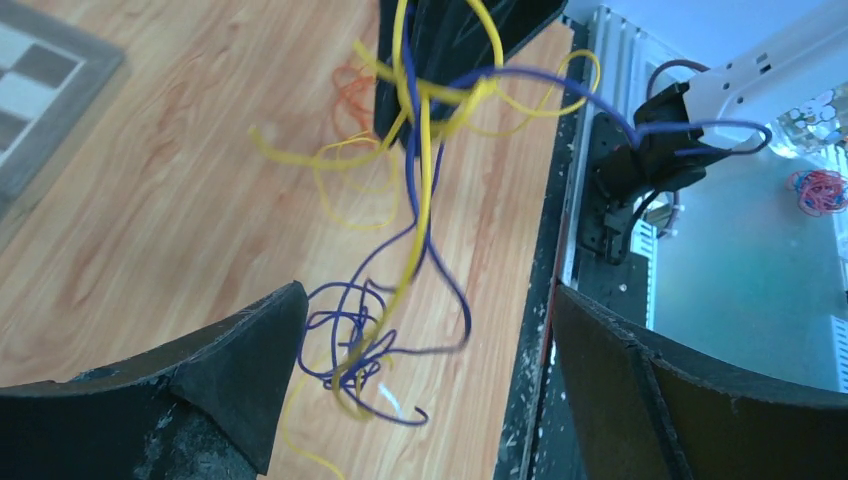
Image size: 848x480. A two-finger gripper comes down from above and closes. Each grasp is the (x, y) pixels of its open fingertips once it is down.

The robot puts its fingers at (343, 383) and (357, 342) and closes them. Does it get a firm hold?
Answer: No

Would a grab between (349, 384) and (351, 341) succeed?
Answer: No

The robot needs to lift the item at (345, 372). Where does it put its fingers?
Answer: [[329, 353], [371, 372]]

